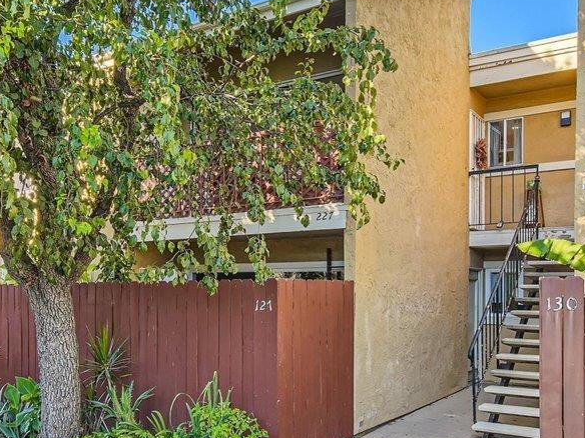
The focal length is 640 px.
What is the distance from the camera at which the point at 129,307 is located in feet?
25.1

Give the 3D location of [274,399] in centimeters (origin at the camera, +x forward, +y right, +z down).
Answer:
(673, -19, 192)

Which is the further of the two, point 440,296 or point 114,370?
point 440,296

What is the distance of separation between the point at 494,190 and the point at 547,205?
39.7 inches

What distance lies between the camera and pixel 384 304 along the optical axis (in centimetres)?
916

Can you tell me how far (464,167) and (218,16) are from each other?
6477 mm

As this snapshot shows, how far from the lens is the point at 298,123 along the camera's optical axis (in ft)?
22.5

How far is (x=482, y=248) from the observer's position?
13328mm

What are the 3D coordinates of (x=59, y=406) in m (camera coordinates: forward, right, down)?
(6.38, -2.46, 1.99)

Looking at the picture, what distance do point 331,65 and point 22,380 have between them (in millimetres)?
7507

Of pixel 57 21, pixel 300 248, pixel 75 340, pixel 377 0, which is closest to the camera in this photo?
pixel 57 21

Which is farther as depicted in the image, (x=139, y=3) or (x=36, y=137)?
(x=139, y=3)

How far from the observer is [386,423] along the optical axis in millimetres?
9147

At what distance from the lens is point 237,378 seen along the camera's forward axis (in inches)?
273

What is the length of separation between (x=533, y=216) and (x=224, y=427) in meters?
8.69

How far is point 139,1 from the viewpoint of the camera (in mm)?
6781

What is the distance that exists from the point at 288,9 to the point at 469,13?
14.8 ft

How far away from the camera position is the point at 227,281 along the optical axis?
23.3 feet

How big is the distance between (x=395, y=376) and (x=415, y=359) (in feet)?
2.32

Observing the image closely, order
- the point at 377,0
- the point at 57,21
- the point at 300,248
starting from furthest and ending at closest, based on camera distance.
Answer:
1. the point at 300,248
2. the point at 377,0
3. the point at 57,21

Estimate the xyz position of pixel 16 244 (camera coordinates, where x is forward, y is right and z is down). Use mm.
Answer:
(5794, -2626, 234)

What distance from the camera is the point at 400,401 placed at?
9.59 meters
